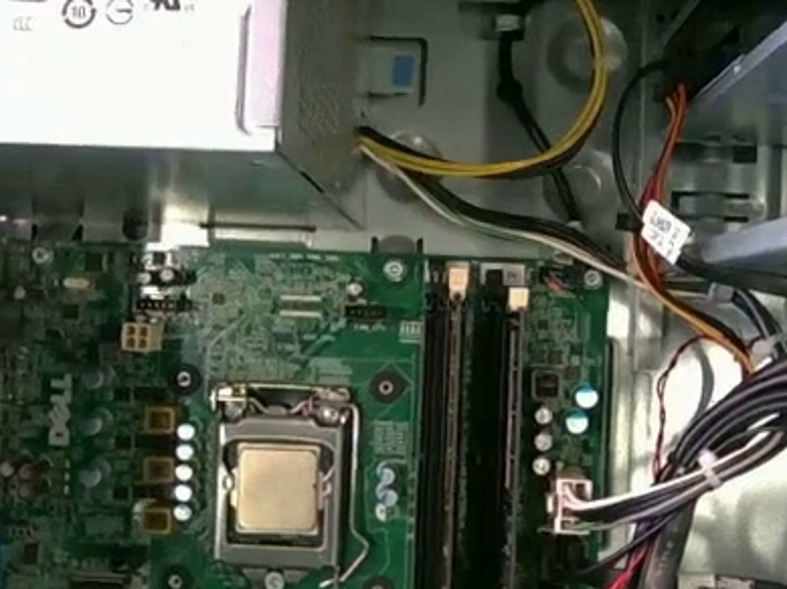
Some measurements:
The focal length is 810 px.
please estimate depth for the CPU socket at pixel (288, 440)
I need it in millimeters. 290 mm
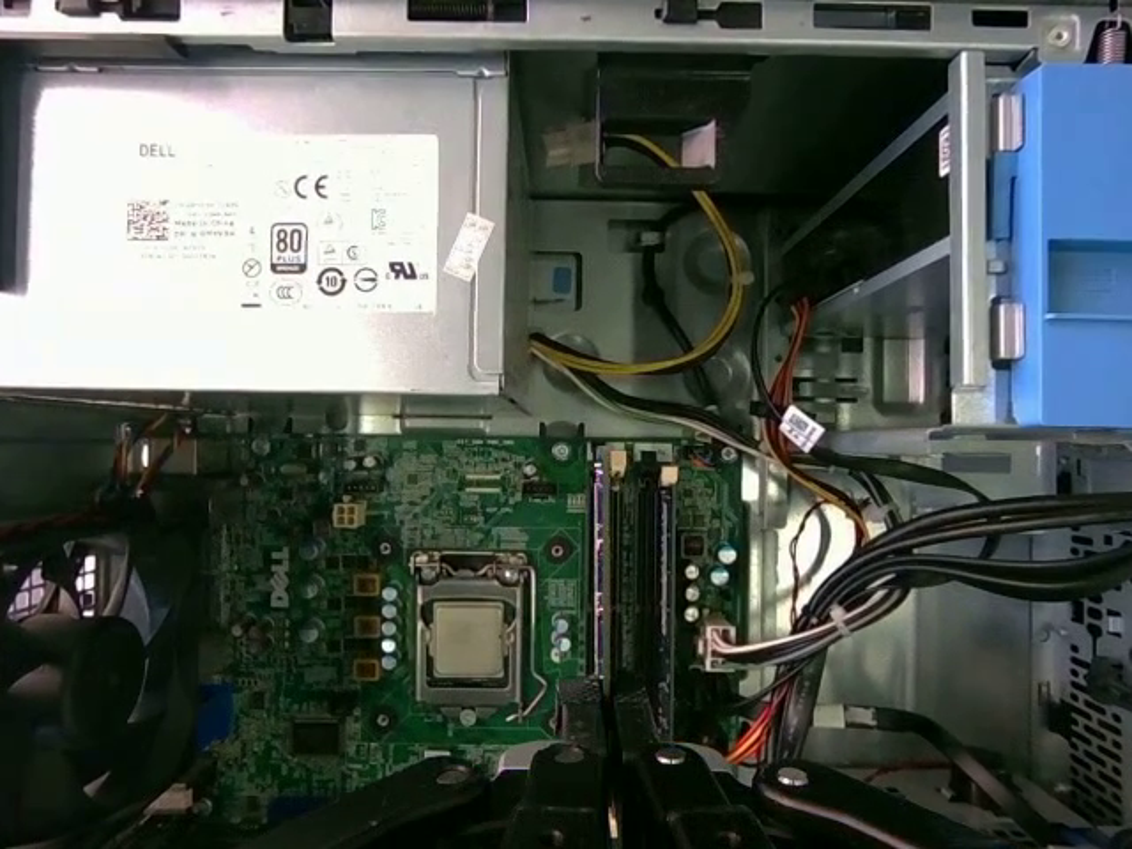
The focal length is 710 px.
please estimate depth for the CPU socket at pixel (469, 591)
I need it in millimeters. 300 mm
